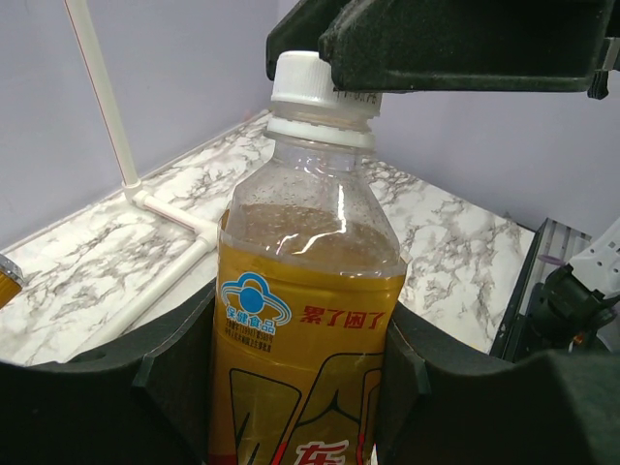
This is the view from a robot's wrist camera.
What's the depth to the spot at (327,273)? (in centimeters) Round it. Around 9 cm.
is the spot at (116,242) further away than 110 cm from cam Nope
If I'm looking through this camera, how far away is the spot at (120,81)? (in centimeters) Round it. Approximately 65 cm.
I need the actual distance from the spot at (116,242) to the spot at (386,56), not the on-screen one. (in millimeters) The distance is about 663 mm.
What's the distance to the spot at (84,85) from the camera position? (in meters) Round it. The camera is 0.60 m from the spot at (84,85).
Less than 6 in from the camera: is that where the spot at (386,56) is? Yep
